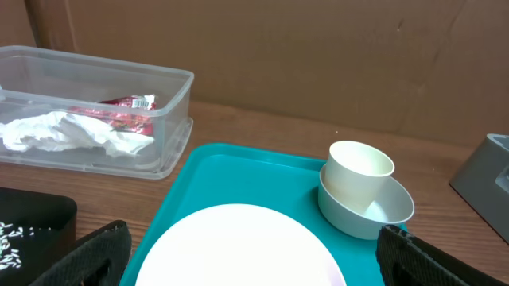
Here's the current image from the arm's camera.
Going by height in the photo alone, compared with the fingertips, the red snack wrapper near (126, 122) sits higher.
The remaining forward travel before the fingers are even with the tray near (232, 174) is 260 mm.
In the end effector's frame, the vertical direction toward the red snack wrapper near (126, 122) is down.
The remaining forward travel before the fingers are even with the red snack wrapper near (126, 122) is 227 mm.
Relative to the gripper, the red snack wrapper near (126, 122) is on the left.
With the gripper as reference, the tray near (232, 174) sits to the left.
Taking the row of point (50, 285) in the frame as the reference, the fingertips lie above it.
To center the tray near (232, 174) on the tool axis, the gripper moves 34 mm left and 141 mm down.
